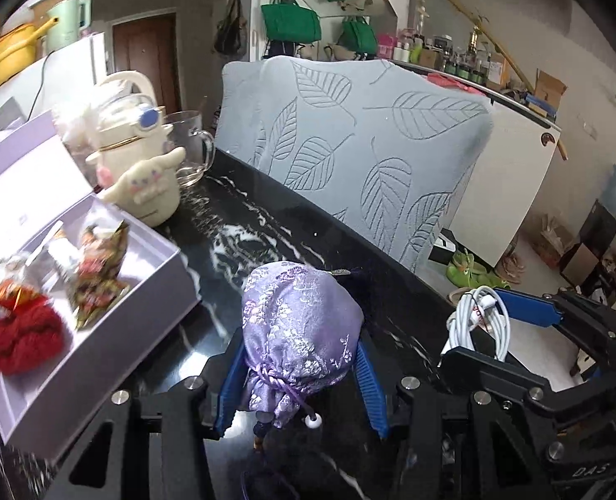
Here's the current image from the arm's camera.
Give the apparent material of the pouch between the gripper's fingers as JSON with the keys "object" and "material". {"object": "pouch", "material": "fabric"}
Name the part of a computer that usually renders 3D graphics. The GPU (graphics processing unit)
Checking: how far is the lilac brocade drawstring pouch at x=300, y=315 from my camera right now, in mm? Close to 101 millimeters.
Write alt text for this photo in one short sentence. A black and blue gripper reaches around a purple patterned pouch on a dark, white-veined tabletop.
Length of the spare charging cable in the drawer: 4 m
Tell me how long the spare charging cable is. 4 m
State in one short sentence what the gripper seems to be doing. The gripper seems to be picking up or putting down a small drawstring pouch.
